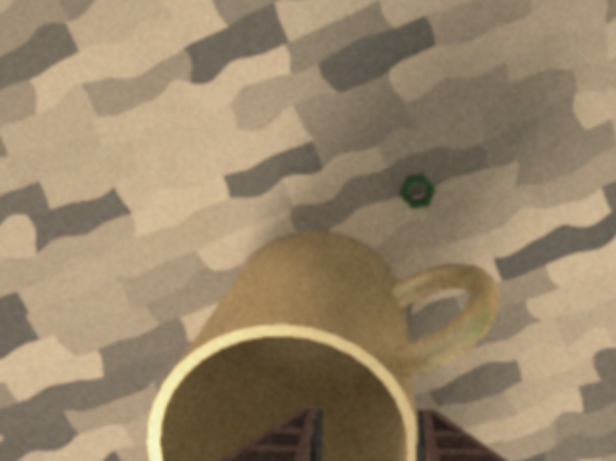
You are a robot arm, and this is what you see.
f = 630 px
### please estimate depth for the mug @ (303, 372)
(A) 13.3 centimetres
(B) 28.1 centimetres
B

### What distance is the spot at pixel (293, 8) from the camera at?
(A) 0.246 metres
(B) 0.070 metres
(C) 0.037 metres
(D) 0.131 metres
A

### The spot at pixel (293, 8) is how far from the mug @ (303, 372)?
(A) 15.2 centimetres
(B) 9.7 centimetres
A

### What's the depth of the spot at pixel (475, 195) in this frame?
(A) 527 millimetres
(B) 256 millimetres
B

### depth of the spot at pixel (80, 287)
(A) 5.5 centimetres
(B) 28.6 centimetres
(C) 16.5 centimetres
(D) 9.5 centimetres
B

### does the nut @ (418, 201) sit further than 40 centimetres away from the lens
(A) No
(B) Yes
A

